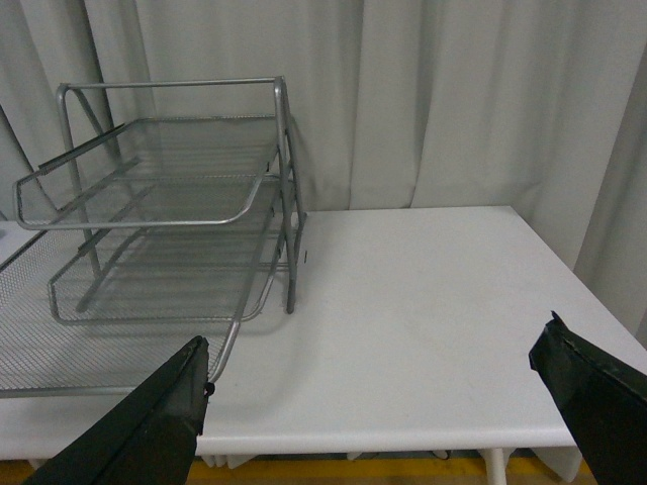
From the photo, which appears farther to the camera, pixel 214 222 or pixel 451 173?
pixel 451 173

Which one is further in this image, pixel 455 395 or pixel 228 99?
pixel 228 99

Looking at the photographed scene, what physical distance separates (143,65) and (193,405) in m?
0.658

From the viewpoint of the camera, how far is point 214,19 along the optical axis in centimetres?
57.1

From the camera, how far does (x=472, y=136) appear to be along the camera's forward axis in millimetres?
665

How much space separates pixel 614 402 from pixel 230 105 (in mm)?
650

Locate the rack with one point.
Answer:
(161,201)

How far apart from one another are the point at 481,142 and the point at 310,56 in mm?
315

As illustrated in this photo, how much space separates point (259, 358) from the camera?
0.448 meters

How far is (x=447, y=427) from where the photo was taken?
1.203 ft

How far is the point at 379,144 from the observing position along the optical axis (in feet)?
2.208

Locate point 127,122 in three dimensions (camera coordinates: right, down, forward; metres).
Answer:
(-0.318, -0.203, 0.649)

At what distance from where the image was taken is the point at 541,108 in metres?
0.642

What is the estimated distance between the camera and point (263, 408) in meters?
0.393

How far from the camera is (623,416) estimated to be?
71 millimetres

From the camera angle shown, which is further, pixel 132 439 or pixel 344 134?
pixel 344 134

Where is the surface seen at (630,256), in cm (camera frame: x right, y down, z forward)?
(51.7, 1.5, 67.2)

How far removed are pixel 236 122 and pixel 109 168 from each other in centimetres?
20.1
